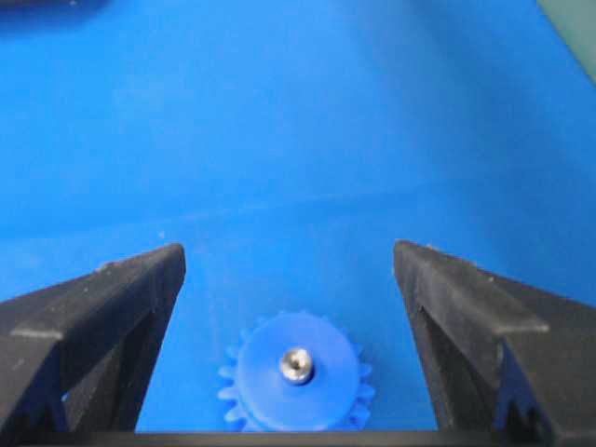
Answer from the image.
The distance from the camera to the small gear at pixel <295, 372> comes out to 22 cm.
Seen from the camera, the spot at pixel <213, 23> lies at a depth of 39 cm.
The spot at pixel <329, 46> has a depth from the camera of 38 cm.
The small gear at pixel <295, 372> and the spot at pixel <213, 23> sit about 26 cm from each other.
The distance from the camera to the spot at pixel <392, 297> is 29 cm.
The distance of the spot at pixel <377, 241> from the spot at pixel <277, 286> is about 6 cm.
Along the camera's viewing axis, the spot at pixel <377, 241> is 30 cm out.
